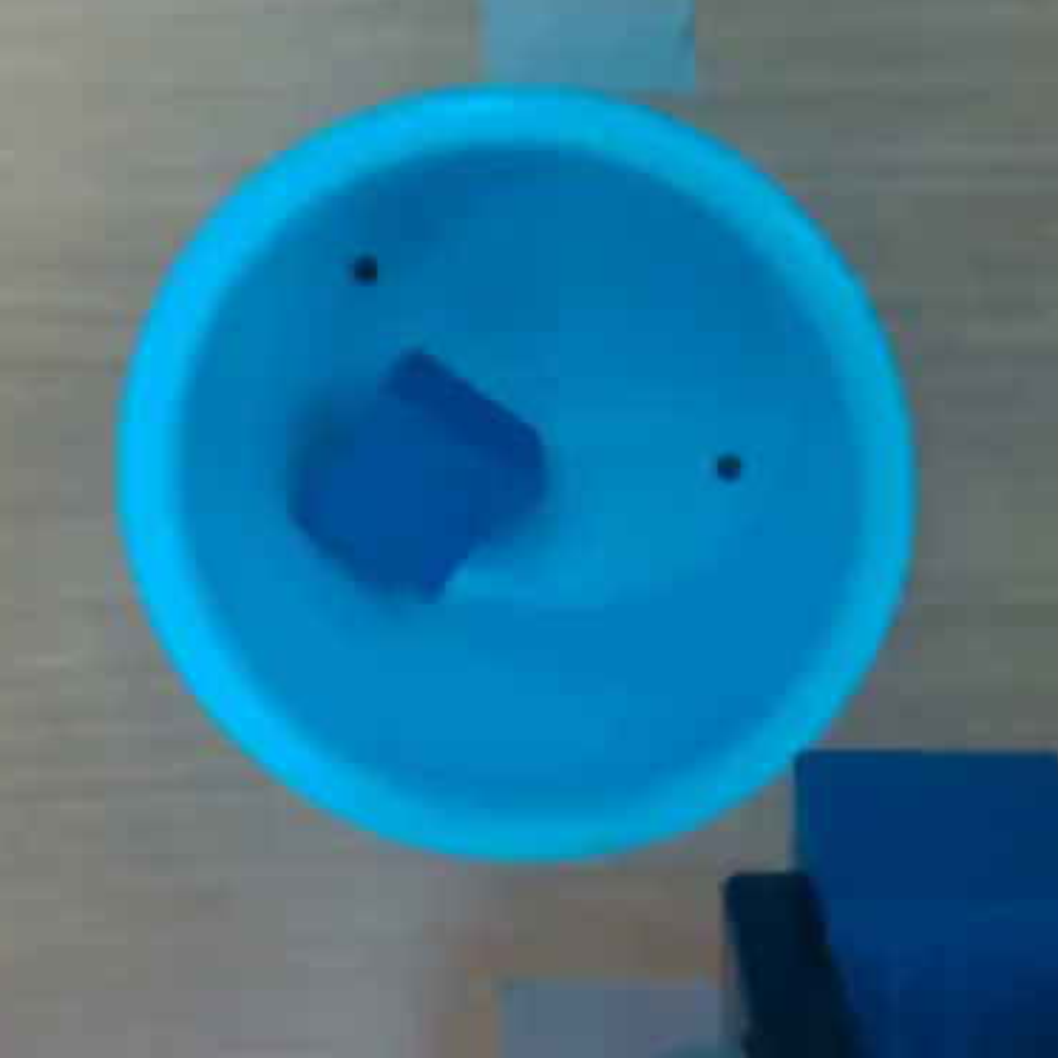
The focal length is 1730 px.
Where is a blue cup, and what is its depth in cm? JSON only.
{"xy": [633, 653], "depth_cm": 26.7}
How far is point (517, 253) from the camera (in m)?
0.277
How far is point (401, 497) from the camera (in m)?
0.259
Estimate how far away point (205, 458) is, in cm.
23.0
